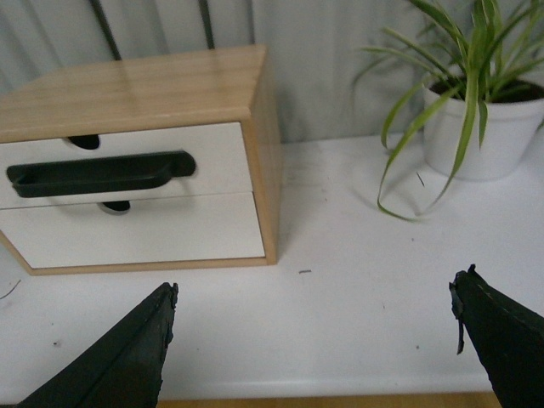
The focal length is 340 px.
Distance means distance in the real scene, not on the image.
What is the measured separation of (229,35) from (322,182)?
280 millimetres

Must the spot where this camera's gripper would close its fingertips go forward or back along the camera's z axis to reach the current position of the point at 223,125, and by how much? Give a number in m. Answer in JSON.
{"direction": "forward", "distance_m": 0.206}

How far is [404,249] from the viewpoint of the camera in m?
0.42

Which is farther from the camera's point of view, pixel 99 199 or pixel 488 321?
pixel 99 199

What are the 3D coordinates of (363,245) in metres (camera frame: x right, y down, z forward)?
(0.118, 0.048, 0.439)

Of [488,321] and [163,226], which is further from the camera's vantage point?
[163,226]

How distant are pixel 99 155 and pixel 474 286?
0.34 metres

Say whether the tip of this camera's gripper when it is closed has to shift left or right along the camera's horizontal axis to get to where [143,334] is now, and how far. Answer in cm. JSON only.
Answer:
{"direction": "left", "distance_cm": 3.8}

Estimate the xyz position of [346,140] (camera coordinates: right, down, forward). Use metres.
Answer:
(0.145, -0.132, 0.664)

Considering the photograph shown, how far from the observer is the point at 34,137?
0.32 meters

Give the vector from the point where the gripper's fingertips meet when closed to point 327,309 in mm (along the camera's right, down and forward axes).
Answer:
(52, 88, 268)

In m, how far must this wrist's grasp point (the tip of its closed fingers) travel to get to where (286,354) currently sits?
0.26

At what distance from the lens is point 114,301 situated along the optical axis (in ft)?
1.36

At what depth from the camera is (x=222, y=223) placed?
386mm

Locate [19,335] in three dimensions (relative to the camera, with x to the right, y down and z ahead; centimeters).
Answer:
(-29.4, 14.8, 39.1)

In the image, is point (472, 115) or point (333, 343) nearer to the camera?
point (333, 343)

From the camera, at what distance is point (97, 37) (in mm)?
545

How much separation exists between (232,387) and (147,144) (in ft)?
0.80

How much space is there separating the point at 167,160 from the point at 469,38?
0.52m

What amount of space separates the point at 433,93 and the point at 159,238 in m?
0.42

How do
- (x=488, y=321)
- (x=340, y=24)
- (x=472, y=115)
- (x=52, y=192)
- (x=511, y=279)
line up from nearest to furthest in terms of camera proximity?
(x=488, y=321) → (x=52, y=192) → (x=511, y=279) → (x=472, y=115) → (x=340, y=24)

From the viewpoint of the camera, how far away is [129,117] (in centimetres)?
31.3

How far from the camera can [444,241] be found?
427 millimetres

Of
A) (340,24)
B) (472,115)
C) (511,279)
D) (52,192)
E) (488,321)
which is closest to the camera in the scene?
(488,321)

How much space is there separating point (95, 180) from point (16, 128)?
9.4 cm

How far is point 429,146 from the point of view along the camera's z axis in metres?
0.55

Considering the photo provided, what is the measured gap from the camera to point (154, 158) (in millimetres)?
327
